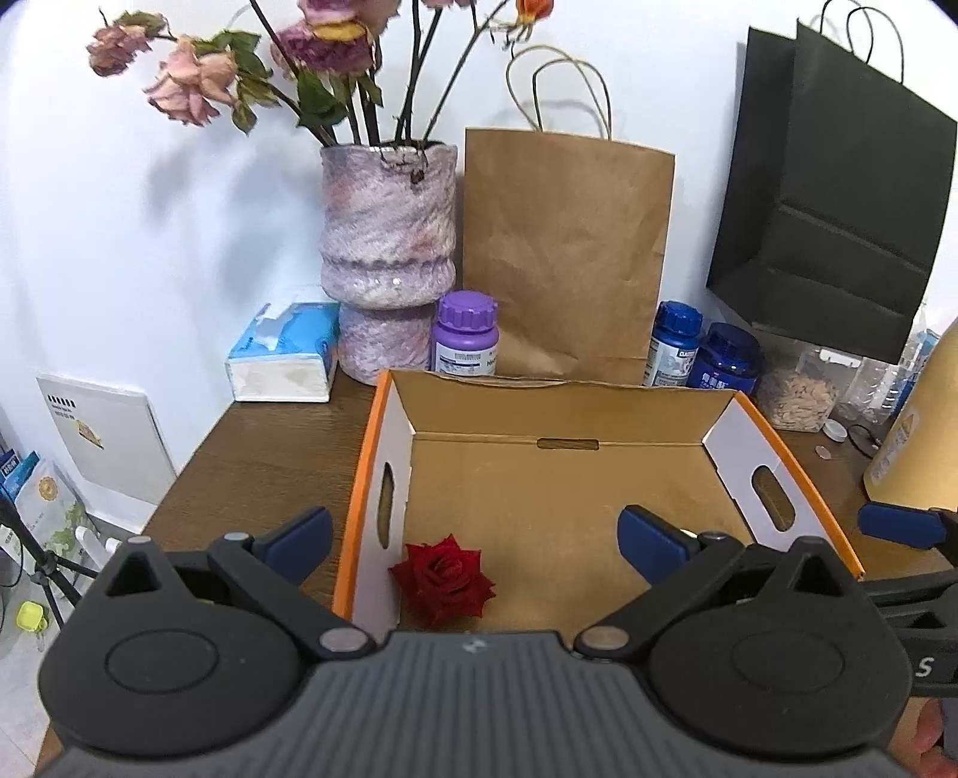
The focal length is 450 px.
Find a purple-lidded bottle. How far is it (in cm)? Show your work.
Location: (464, 330)
Edge pixels: (433, 332), (498, 334)
Span in the image = sqrt((498 - 433)^2 + (334 - 332)^2) = 65 px
True span ≈ 6.1 cm
Distance = focal length * true span / span in the image = 450 * 6.1 / 65 = 42.2 cm
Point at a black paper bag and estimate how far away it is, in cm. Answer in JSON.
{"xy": [843, 282], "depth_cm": 33.3}
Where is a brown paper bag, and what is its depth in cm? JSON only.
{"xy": [567, 217], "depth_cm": 38.2}
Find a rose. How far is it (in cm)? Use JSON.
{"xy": [443, 584], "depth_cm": 23.7}
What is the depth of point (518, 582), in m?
0.28
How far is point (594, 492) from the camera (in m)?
0.35
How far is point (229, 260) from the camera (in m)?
0.50
